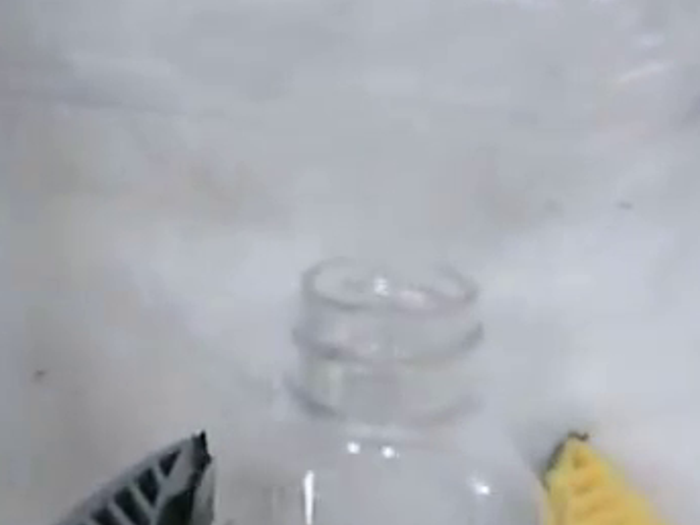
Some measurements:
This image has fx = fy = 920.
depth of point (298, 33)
Point (298, 33) sits about 4.7 inches away.
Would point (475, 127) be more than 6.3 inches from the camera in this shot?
no
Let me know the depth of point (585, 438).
About 5.1 inches from the camera.
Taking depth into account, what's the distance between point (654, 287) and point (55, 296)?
3.3 inches or so.
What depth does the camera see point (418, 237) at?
About 4.9 inches.
